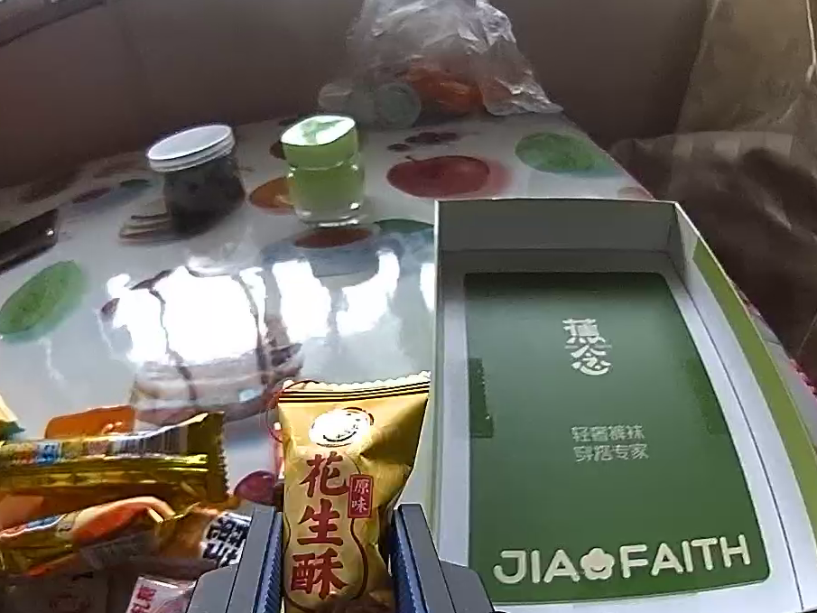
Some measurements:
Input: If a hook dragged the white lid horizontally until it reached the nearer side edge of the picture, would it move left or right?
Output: left
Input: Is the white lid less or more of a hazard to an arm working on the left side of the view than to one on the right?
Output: more
